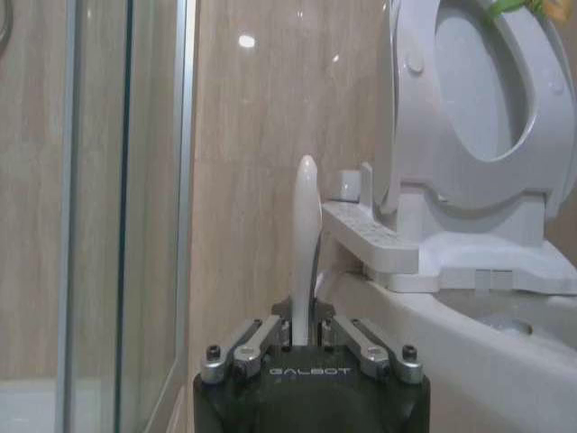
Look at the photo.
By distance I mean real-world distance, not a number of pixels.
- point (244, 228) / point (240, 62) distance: 368 mm
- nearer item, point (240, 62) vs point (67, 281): Point (67, 281)
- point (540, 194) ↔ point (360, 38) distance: 583 mm
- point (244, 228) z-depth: 850 mm
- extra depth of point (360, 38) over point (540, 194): 325 mm
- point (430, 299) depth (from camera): 474 mm
